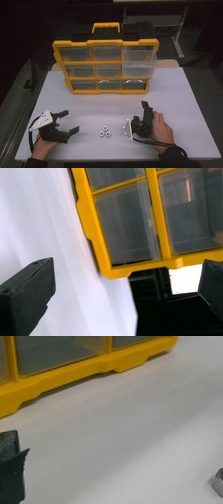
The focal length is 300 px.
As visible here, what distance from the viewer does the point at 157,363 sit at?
41.3cm

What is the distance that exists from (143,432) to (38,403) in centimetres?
10.9

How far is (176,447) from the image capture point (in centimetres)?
26.4

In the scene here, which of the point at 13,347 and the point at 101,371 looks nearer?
the point at 13,347

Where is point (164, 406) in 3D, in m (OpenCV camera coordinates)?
(0.058, -0.015, 0.322)

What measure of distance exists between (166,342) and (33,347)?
206 millimetres

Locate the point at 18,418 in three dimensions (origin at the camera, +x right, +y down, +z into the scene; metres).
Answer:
(-0.083, -0.001, 0.284)

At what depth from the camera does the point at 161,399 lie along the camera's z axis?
1.091 ft

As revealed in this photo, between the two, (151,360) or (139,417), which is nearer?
(139,417)

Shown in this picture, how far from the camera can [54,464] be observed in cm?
23.8

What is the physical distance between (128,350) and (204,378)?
4.18 inches

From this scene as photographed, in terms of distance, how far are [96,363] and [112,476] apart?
0.16 metres

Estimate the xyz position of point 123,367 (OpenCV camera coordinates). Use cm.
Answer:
(1.7, -6.6, 37.7)

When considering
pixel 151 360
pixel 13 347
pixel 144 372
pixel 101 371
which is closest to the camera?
pixel 13 347

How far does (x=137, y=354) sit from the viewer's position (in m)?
0.39

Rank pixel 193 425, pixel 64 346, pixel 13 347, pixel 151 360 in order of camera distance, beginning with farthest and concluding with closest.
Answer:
pixel 151 360
pixel 64 346
pixel 193 425
pixel 13 347

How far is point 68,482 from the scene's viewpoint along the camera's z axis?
0.22m

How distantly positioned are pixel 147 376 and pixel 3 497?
0.31 metres

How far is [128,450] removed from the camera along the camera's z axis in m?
0.26

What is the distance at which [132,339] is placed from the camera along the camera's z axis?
388 mm

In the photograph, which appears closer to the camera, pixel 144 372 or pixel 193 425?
pixel 193 425

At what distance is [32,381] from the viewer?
296 mm

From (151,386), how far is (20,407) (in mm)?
149
